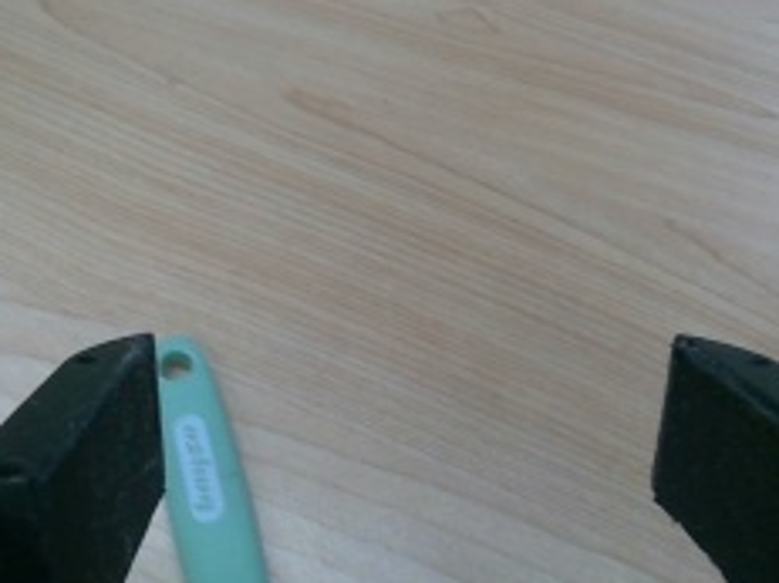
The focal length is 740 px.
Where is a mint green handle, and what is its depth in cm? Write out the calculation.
Position in the image: (210, 503)
Opposite edges: (180, 548), (256, 532)
Size in pixels = sqrt((256 - 180)^2 + (548 - 532)^2) = 78 px
True size ≈ 1.6 cm
Distance = focal length * true size / size in pixels = 740 * 1.6 / 78 = 15.2 cm
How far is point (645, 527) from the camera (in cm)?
16.5
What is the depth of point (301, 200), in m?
0.204
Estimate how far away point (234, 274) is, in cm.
19.1
